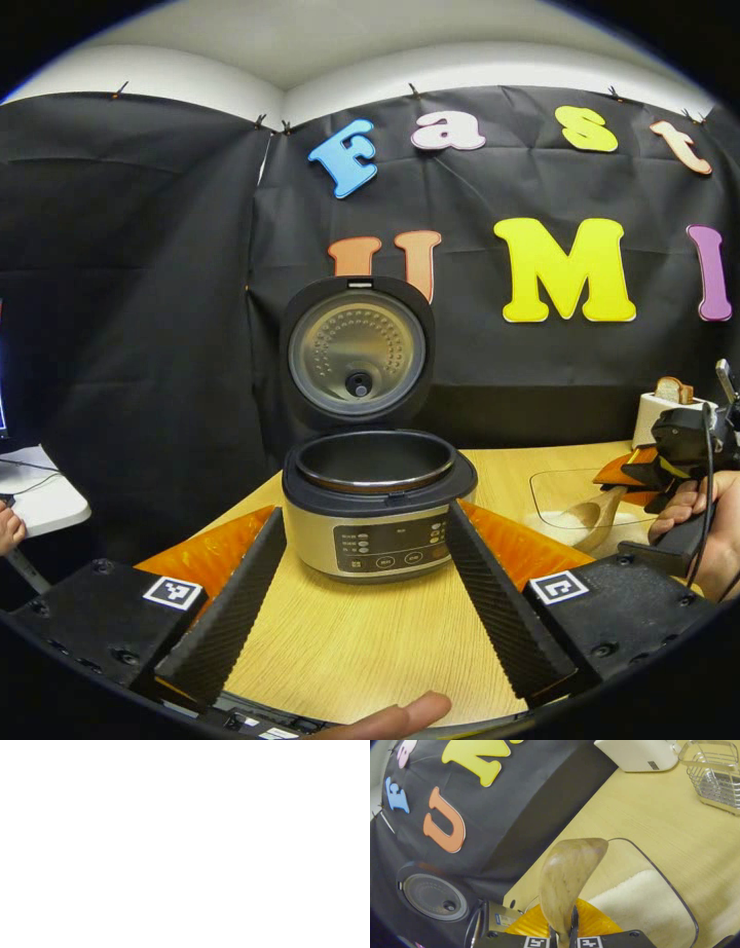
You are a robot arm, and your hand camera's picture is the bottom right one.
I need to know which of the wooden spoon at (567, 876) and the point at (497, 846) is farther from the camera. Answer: The point at (497, 846) is further.
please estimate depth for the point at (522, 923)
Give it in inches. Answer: Approximately 3.6 inches.
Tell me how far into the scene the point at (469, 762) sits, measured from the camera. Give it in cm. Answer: 43.2 centimeters.
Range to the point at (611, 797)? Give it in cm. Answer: Maybe 46.0 centimeters.
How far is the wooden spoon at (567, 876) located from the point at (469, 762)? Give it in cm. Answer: About 61.8 centimeters apart.
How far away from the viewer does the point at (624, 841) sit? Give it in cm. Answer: Somewhere near 31.0 centimeters.
